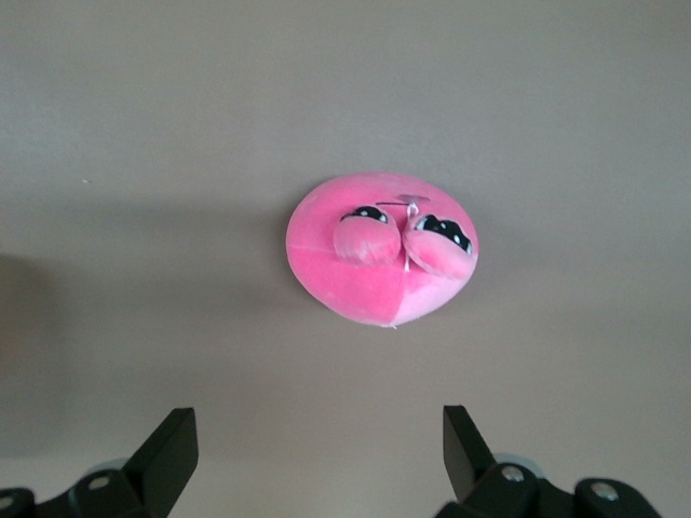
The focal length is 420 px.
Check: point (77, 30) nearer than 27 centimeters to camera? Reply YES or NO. NO.
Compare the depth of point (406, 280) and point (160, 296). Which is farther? Point (160, 296).
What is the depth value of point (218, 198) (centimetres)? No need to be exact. 47 centimeters.
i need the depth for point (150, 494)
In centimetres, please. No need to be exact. 12 centimeters.
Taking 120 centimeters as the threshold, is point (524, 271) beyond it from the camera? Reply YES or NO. NO.
